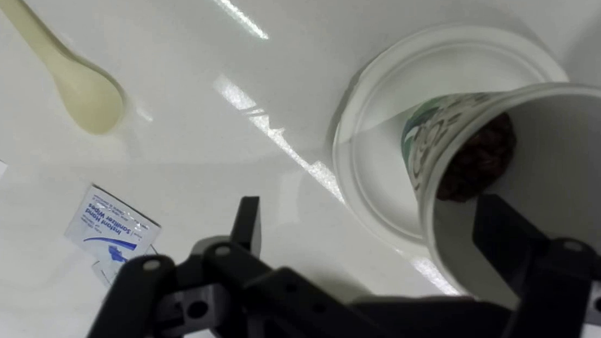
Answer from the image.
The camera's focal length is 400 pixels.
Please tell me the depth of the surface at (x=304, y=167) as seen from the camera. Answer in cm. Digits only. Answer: 27.4
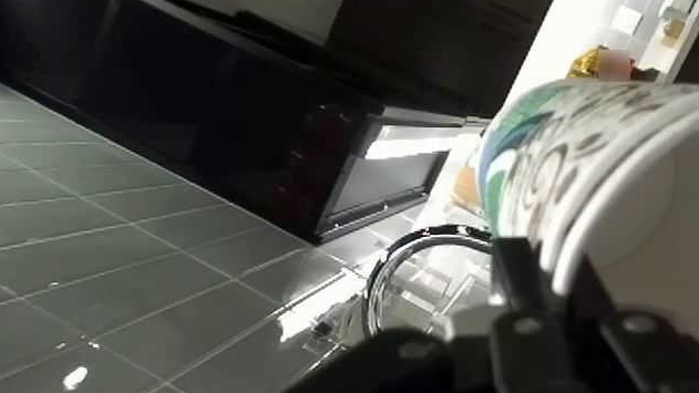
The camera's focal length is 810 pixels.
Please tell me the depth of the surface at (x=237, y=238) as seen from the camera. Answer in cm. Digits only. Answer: 156.9
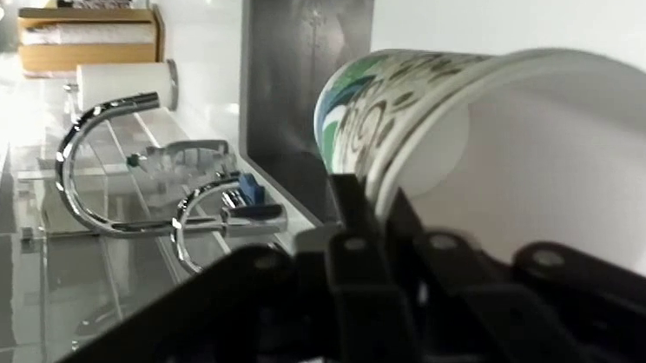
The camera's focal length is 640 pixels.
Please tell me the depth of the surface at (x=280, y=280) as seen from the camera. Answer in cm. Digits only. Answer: 11.9
